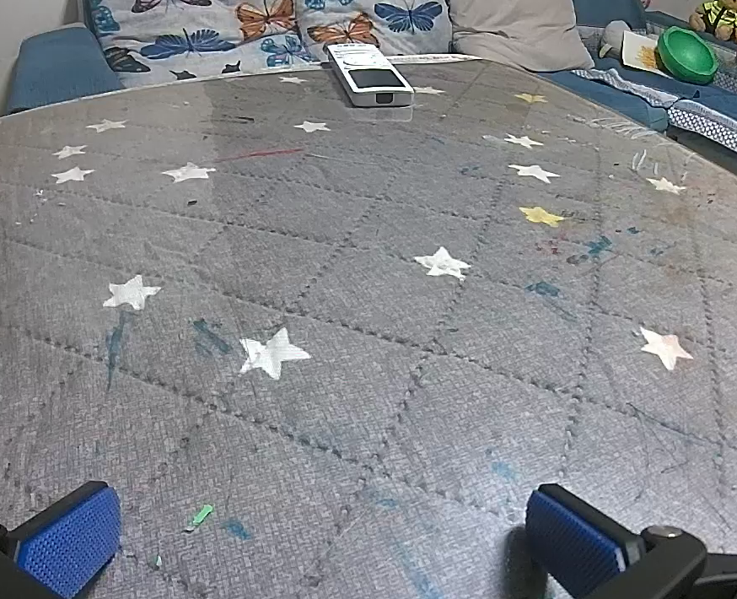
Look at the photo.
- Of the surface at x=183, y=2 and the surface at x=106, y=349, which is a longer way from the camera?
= surface at x=183, y=2
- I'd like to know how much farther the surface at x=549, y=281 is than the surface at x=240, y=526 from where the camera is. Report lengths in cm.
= 10.6
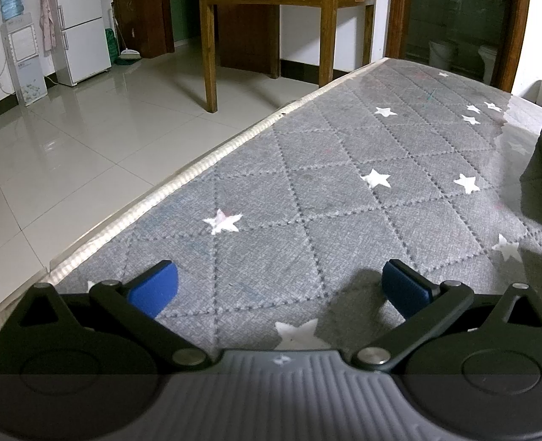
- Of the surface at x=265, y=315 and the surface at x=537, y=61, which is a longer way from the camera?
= surface at x=537, y=61
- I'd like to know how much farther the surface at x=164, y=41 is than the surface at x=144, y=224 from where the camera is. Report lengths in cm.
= 268.6
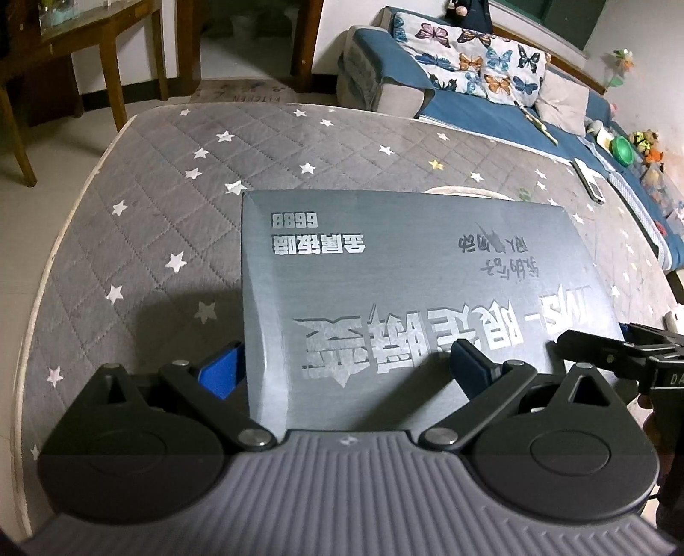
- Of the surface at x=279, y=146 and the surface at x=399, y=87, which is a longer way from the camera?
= surface at x=399, y=87
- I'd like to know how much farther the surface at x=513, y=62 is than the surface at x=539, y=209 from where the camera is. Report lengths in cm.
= 131.1
